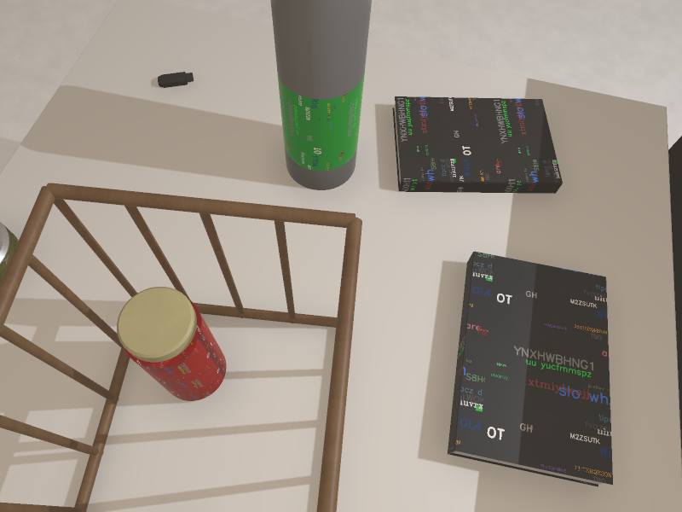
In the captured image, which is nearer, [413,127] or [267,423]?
[267,423]

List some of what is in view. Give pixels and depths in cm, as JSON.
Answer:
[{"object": "plug", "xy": [175, 79], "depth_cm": 70.3}, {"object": "book", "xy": [534, 370], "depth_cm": 52.1}, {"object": "jar", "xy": [171, 342], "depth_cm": 39.7}]

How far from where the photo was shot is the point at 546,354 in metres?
0.529

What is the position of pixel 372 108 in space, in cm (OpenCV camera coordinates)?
(4.2, -19.8, 70.5)

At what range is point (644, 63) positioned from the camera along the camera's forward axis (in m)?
1.644

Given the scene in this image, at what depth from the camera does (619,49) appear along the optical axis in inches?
65.73

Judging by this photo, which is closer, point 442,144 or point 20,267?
point 20,267

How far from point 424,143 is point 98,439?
1.585 feet

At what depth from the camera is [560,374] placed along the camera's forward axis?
520 millimetres

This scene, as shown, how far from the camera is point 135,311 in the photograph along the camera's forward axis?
0.407m

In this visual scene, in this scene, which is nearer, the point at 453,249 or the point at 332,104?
the point at 332,104

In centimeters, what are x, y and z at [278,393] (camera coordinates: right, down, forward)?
(-6.3, 13.9, 53.0)

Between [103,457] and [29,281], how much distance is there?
21.5 centimetres

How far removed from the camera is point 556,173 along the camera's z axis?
0.640m

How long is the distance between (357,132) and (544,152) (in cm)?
24.3

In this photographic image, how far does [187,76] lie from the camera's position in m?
0.710

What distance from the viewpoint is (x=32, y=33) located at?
160.8 centimetres

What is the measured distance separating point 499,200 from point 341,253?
209 millimetres
